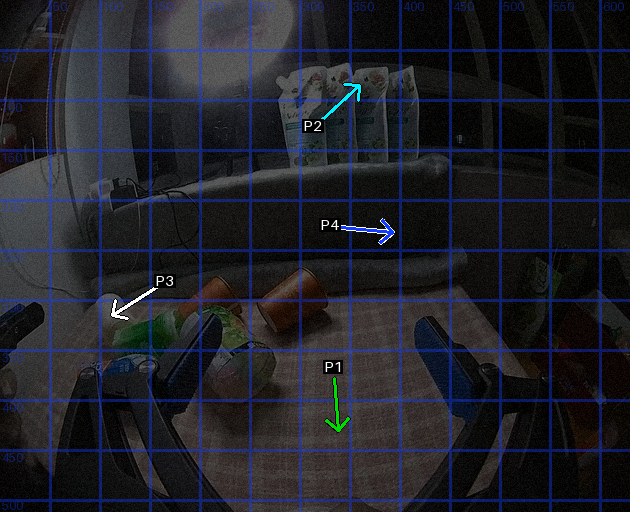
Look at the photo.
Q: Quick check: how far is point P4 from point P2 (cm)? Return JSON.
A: {"result_cm": 32.3}
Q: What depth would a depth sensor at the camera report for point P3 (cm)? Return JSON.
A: {"result_cm": 26.6}
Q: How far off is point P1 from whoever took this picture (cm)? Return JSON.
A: {"result_cm": 18.8}
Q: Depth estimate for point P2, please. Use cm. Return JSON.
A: {"result_cm": 42.7}
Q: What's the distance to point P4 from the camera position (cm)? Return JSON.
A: {"result_cm": 41.1}
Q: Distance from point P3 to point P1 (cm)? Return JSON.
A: {"result_cm": 35.4}
